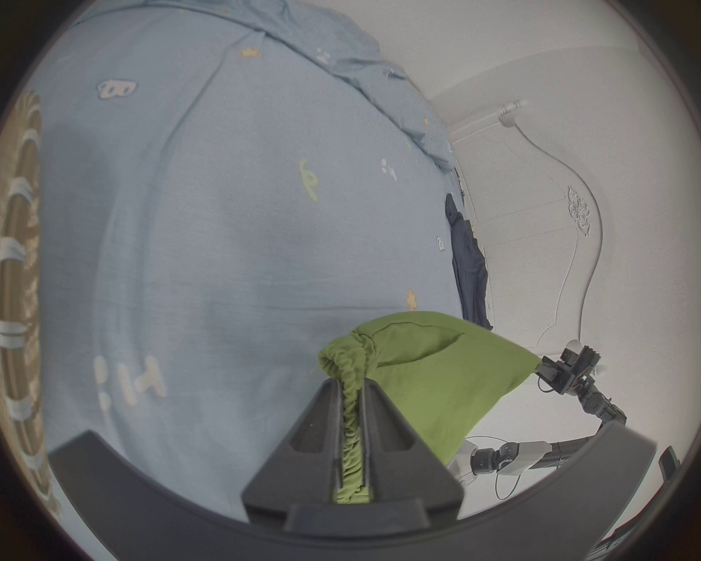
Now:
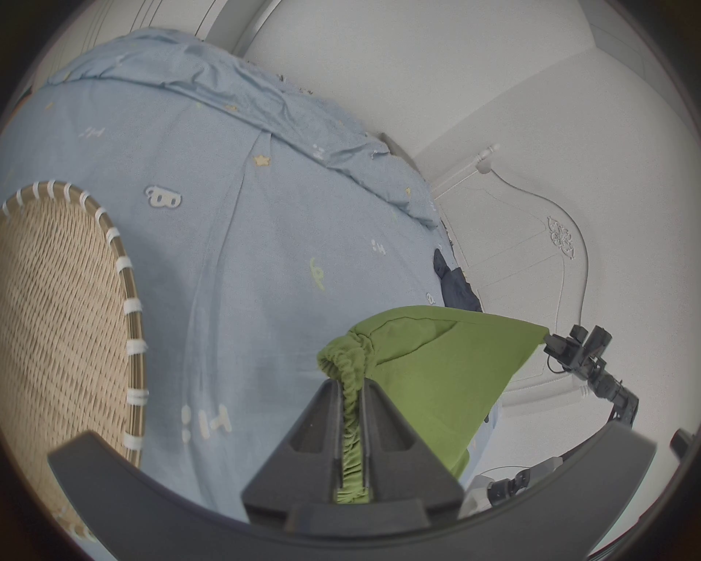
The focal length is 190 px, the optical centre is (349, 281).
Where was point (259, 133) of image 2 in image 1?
[250, 31]
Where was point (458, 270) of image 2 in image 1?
[467, 222]
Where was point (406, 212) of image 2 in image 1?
[420, 145]
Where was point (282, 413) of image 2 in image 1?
[243, 371]
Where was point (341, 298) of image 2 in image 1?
[339, 215]
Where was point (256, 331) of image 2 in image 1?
[207, 244]
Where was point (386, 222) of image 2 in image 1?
[398, 148]
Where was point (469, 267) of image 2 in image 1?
[478, 222]
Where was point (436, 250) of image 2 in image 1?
[448, 195]
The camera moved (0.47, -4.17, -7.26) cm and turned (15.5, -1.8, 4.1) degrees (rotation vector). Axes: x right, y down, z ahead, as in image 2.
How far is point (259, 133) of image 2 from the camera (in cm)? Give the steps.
In image 1: (250, 31)
Lens distortion: too large to triangulate
Depth by eye ≈ 31.5 cm
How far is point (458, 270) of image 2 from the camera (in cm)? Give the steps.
In image 1: (467, 222)
Lens distortion: too large to triangulate
Depth by eye ≈ 88.1 cm
